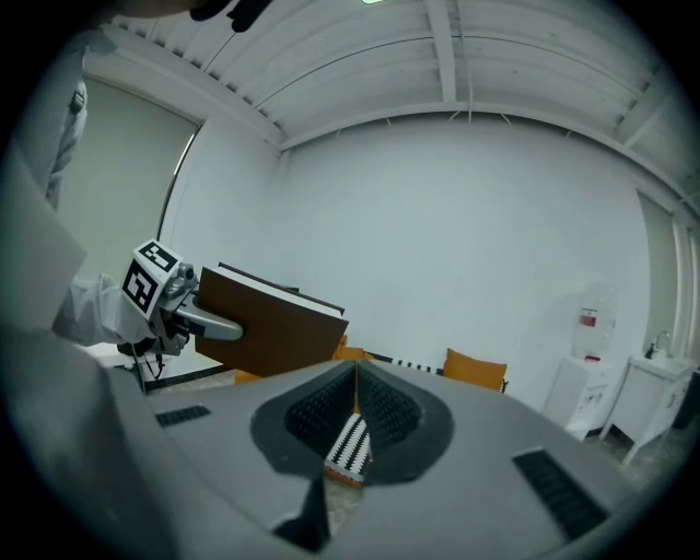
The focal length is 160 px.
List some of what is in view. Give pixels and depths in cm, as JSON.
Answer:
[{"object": "book", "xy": [269, 327], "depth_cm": 21.1}]

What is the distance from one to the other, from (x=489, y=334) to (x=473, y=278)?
0.371 m

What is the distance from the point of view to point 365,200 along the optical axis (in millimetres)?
1261

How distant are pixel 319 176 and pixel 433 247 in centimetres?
127.8

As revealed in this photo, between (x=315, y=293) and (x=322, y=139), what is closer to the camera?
(x=315, y=293)

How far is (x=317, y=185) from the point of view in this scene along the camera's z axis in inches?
58.62

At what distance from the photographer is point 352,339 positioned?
1.205 metres

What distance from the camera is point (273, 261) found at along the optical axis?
1.639 metres

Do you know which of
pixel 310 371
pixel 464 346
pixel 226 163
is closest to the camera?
pixel 310 371

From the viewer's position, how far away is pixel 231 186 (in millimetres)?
1339

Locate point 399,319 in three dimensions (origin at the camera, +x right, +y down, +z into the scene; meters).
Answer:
(0.315, 0.286, 1.081)

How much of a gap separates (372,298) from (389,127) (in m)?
1.577

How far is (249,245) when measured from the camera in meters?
1.643

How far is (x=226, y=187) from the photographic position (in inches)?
51.36

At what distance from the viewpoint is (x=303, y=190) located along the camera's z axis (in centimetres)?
156.1

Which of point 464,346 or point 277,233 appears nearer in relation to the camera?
point 464,346

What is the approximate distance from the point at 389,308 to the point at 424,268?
1.188ft

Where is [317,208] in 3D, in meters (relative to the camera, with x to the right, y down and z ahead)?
(-0.332, -0.650, 1.457)
